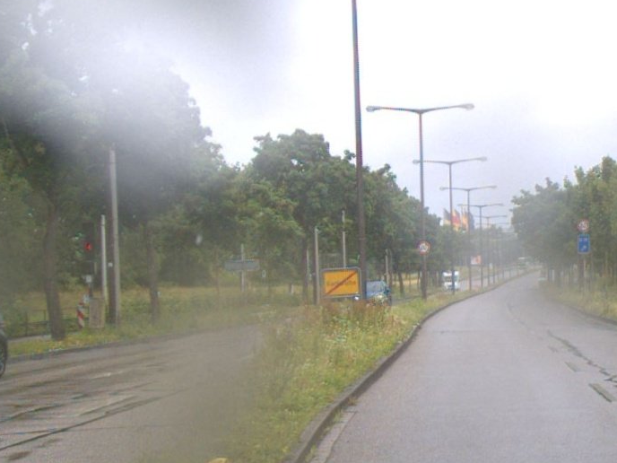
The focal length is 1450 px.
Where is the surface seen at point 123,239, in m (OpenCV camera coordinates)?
(-6.35, 0.28, 51.75)

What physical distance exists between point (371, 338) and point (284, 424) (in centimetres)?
1571

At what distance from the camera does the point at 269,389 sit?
1562 centimetres

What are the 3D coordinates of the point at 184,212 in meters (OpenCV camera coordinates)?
(-5.55, -0.82, 67.28)

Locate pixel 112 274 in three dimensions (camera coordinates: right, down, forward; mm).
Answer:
(-6687, 1430, 51577)

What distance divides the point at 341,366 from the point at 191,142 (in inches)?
1440

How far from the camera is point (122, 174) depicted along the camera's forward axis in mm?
56448

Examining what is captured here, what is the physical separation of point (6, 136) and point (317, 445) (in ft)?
103

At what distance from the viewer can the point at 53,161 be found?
1694 inches

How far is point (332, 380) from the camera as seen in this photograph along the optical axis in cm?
1856

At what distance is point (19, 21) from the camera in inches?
1673

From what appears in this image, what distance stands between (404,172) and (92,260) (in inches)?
1058

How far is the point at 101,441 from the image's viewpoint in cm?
1436

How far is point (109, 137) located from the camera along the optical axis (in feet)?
156

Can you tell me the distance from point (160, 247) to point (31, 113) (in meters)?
27.3

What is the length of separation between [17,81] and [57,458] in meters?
29.1

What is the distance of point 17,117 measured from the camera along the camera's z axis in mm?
43064

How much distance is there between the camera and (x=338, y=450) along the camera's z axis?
12605mm
